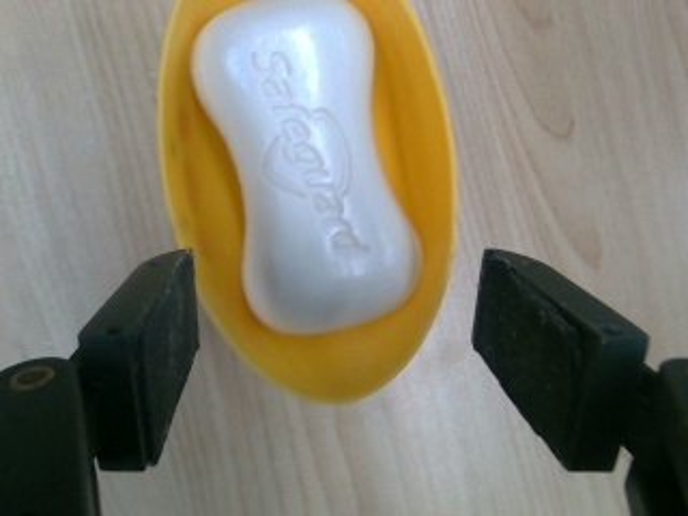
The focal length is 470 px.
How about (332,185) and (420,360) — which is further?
(420,360)

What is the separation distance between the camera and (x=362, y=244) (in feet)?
0.409

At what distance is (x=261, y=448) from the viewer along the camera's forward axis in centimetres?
18.0

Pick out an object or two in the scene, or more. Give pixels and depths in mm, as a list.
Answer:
- yellow dish (308,355): 129 mm

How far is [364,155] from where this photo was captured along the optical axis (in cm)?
12.7

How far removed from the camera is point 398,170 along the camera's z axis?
13.6 cm

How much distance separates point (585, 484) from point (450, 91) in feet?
0.534

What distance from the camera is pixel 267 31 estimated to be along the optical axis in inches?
4.73

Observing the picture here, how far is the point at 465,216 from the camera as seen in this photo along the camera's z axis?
183 millimetres

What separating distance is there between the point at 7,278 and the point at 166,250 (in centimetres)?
6.2

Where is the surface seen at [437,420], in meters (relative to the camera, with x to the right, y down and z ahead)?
(0.036, 0.063, 0.186)

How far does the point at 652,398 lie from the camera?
69 mm

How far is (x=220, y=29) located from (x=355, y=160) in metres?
0.049

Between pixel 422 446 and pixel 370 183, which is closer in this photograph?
pixel 370 183

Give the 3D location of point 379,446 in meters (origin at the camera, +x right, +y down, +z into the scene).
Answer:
(0.013, 0.073, 0.184)

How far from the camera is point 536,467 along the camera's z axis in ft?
0.626

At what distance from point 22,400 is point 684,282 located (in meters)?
0.220

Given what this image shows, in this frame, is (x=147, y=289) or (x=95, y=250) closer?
(x=147, y=289)
